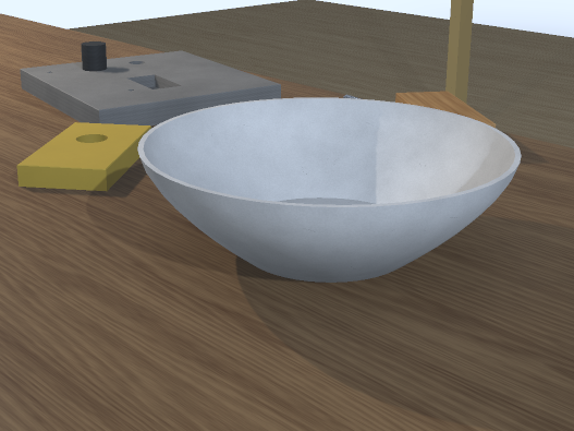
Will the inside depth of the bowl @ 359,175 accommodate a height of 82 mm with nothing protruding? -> no
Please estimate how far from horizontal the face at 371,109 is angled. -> 71°
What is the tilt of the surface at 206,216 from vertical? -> 34°
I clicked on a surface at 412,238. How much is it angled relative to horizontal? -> 51°
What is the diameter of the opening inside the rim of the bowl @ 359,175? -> 191 mm
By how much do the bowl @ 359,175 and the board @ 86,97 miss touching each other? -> 179 mm
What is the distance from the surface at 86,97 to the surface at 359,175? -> 282 mm
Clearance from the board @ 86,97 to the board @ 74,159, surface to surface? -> 22 mm
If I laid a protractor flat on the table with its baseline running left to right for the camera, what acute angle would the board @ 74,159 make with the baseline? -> 82°
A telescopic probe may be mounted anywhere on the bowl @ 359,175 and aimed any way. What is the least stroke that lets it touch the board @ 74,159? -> 74 mm
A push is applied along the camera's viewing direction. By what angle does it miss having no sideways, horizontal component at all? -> 69°
